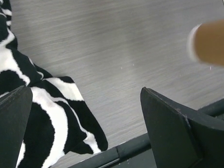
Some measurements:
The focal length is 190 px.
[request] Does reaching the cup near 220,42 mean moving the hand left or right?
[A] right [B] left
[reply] A
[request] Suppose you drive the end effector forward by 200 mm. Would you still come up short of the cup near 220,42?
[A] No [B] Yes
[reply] A
